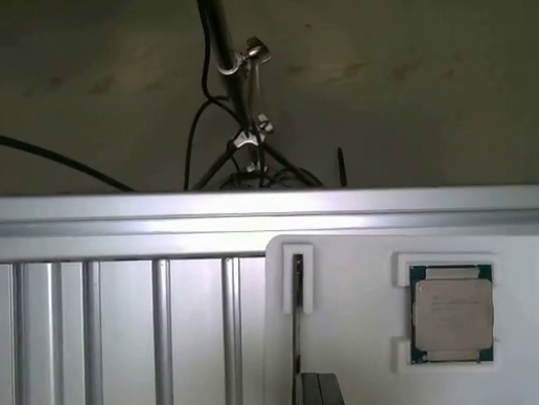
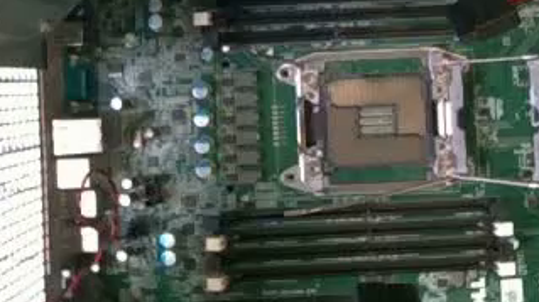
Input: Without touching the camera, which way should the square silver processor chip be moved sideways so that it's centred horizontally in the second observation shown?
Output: left
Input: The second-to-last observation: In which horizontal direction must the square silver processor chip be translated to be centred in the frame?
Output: left
